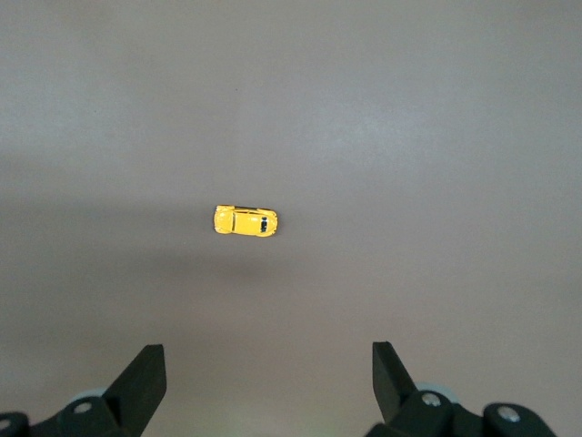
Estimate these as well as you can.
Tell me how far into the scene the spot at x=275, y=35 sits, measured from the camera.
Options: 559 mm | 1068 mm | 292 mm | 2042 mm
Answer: 559 mm
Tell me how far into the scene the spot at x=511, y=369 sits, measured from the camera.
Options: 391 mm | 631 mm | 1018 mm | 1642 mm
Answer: 631 mm
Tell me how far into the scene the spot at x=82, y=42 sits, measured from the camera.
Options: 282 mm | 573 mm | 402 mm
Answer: 573 mm
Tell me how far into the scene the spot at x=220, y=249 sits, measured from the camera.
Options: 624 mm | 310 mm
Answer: 624 mm
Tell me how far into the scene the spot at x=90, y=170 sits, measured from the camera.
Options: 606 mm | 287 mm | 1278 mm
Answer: 606 mm
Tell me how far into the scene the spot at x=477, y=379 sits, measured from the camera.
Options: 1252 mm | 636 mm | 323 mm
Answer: 636 mm
